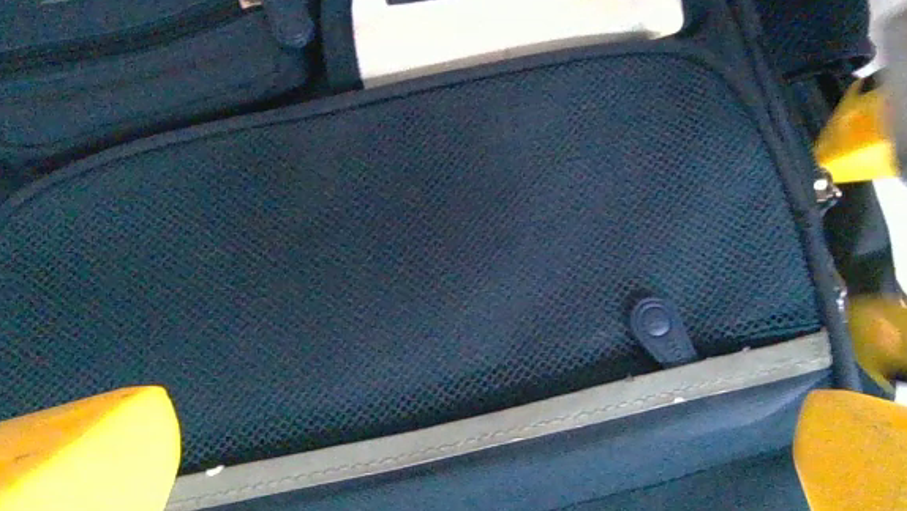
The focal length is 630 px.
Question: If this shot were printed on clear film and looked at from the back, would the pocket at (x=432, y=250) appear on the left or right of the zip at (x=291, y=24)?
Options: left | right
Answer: left

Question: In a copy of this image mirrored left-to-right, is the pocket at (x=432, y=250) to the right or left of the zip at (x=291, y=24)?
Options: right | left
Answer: left

